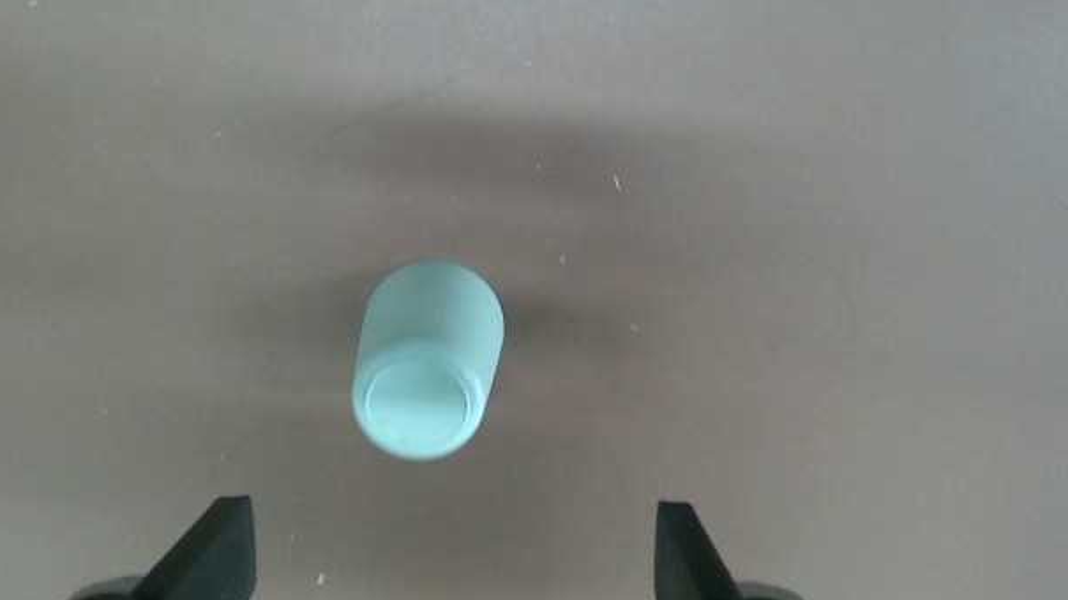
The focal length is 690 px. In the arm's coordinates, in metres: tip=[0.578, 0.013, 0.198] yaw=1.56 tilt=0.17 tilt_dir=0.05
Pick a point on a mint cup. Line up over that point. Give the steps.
Mint cup: at (429, 345)
Going straight down, the gripper lands at: (478, 278)
Error right in the image ~ -0.019 m
Error up in the image ~ -0.007 m
Image right, in the arm's axes = (cos(yaw), sin(yaw)) = (cos(1.56), sin(1.56)) = (0.011, 1.000)
Image up, in the arm's axes = (-sin(yaw), cos(yaw)) = (-1.000, 0.011)
Move = error right * image right + error up * image up = -0.019 * (0.011, 1.000) + (-0.007) * (-1.000, 0.011) = (0.007, -0.019) m
New position = tip + move = (0.578, 0.013) + (0.007, -0.019) = (0.585, -0.006) m
Length of the move = sqrt(0.007**2 + (-0.019)**2) = 0.02025 m
Lined up before the move (within 0.02 m)? 0.02025 >= 0.02, so no
